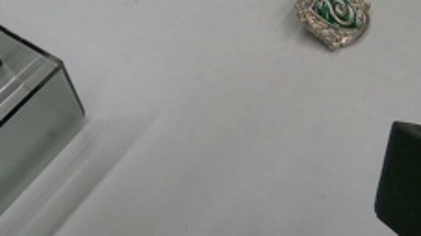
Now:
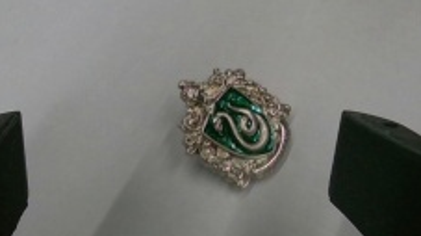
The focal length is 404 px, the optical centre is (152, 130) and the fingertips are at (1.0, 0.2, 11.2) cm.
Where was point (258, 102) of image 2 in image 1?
out of view
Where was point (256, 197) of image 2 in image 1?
[344, 54]
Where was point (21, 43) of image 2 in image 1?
out of view
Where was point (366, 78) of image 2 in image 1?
out of view
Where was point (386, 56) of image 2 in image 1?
out of view
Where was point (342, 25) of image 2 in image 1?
out of view
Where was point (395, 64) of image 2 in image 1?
out of view
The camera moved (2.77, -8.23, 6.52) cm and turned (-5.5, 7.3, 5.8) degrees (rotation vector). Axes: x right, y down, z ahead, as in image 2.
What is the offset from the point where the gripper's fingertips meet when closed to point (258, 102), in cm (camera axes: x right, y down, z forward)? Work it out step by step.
In image 1: out of view, so can't triangulate
Depth ≈ 13.4 cm
Right of the camera = (x − centre x) × depth ÷ focal length = (258 − 152) × 13.4 ÷ 404 = 3.5 cm
Down from the camera = (y − centre y) × depth ÷ focal length = (102 − 130) × 13.4 ÷ 404 = -0.9 cm
Offset = (right, down, depth) − fingertips = (3.5, -0.9, 13.4) − (1.0, 0.2, 11.2) = (2.5, -1.1, 2.2) cm
Would closing now pinch that exact spot? no
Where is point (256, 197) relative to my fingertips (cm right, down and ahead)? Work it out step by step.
In image 1: (344, 54)
Lens distortion: small
Without the rotation = (344, 54) rotated by (5.5, -7.3, -5.8) degrees = (278, 2)
Disparity in y = 2 − 197 = -195 px
Pixels from centre = 2 − 130 = -128 px
Depth = (focal length × move down − pixels from centre × move ahead) ÷ disparity = (404 × (-8.23) − (-128) × 6.52) ÷ (-195) = (-3324.92 − (-834.56)) ÷ (-195) = -2490.36 ÷ (-195) = 12.8 cm
Right of the camera = (x − centre x) × depth ÷ focal length = (256 − 152) × 12.8 ÷ 404 = 3.3 cm
Down from the camera = (y − centre y) × depth ÷ focal length = (197 − 130) × 12.8 ÷ 404 = 2.1 cm
Offset = (right, down, depth) − fingertips = (3.3, 2.1, 12.8) − (1.0, 0.2, 11.2) = (2.3, 1.9, 1.6) cm
Would closing now pinch that exact spot? no
